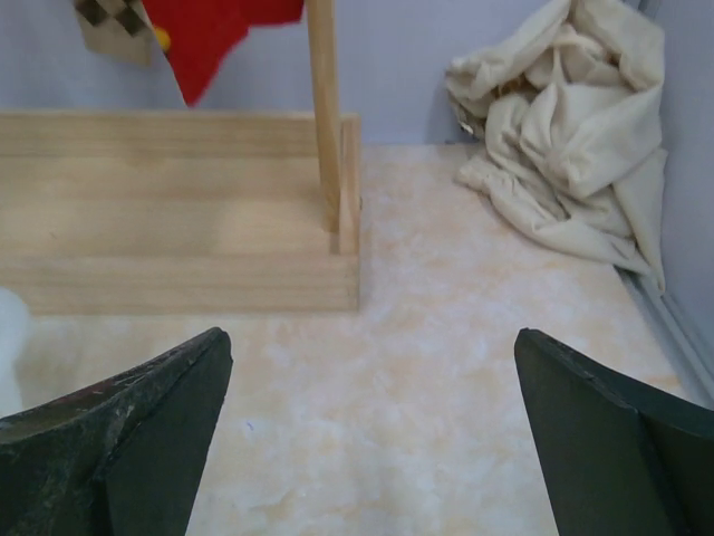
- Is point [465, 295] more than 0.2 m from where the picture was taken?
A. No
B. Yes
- B
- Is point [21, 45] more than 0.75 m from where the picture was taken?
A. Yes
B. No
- B
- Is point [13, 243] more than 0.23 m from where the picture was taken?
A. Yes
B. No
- A
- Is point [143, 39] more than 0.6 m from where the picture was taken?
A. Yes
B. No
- B
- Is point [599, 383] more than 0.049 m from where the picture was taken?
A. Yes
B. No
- A
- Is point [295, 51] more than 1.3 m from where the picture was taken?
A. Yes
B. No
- B
